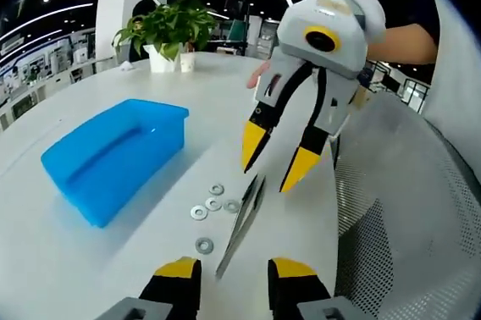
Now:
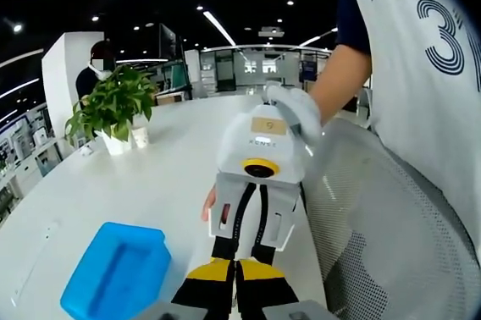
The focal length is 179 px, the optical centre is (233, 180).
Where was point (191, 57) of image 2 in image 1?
[254, 22]
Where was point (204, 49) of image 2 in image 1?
[268, 19]
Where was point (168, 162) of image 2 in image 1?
[209, 86]
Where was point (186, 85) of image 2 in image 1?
[243, 41]
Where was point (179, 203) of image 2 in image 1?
[210, 113]
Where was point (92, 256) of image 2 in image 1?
[101, 123]
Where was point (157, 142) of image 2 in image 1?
[201, 72]
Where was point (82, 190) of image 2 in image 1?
[112, 90]
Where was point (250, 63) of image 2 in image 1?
hidden
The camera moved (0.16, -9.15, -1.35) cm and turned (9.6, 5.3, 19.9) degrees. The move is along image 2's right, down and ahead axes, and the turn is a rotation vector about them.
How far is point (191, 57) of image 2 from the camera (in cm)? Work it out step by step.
Match in image 1: (254, 22)
Lens distortion: too large to triangulate
Estimated depth ≈ 484.1 cm
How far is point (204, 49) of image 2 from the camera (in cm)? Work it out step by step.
Match in image 1: (268, 19)
Lens distortion: too large to triangulate
Estimated depth ≈ 475.6 cm
